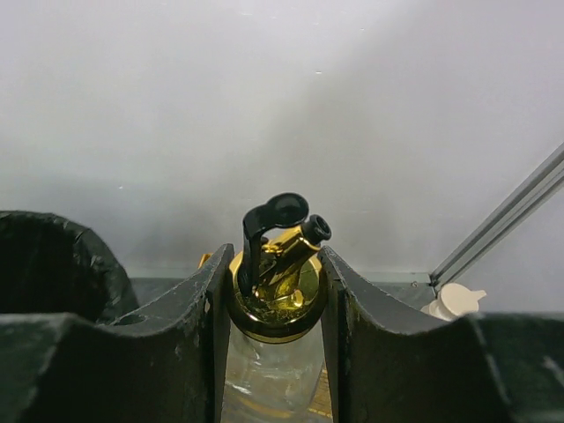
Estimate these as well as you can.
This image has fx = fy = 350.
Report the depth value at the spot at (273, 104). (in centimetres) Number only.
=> 38.9
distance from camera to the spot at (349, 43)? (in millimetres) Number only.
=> 340
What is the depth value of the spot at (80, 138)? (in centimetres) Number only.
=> 40.9
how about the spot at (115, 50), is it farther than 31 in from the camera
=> No
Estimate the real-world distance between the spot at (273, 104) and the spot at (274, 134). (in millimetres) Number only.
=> 42
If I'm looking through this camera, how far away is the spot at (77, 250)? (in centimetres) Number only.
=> 33.1
